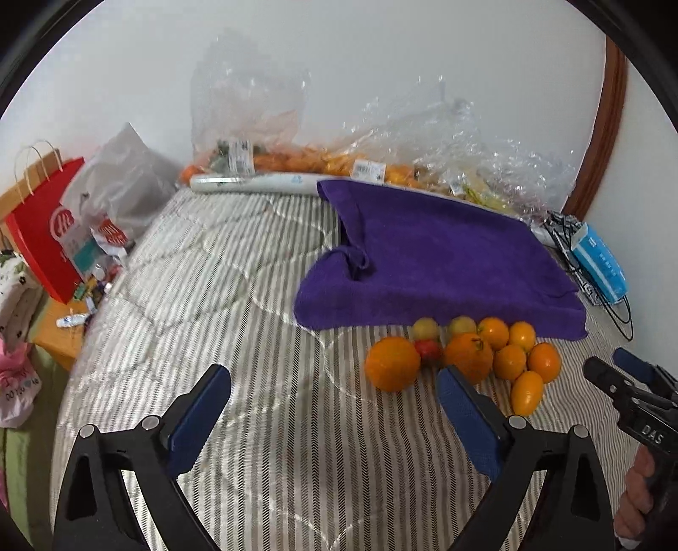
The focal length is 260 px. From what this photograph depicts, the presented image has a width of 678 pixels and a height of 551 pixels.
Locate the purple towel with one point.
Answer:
(437, 259)

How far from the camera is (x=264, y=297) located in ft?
0.767

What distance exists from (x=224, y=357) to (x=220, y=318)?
0.040 meters

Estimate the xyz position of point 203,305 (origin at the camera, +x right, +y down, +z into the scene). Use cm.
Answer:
(-12.1, 1.0, 21.9)

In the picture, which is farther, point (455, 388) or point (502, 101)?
point (502, 101)

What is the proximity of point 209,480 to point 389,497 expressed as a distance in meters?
0.118

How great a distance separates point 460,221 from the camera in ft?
1.166

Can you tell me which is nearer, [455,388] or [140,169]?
[455,388]

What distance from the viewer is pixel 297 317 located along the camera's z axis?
212mm

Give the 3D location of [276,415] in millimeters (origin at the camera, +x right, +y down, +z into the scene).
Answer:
(-40, 84, 164)

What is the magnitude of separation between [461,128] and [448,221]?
0.212m

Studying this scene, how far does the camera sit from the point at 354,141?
0.391 m

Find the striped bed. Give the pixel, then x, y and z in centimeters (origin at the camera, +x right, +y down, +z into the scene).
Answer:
[254,297], at (-7.4, 0.3, 23.4)

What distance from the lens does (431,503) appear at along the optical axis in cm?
12.5

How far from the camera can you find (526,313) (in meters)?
0.216

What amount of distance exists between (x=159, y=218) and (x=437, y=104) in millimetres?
483

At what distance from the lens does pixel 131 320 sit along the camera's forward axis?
0.194 m

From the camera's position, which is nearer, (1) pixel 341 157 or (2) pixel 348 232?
(2) pixel 348 232

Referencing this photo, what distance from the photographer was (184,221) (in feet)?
0.998
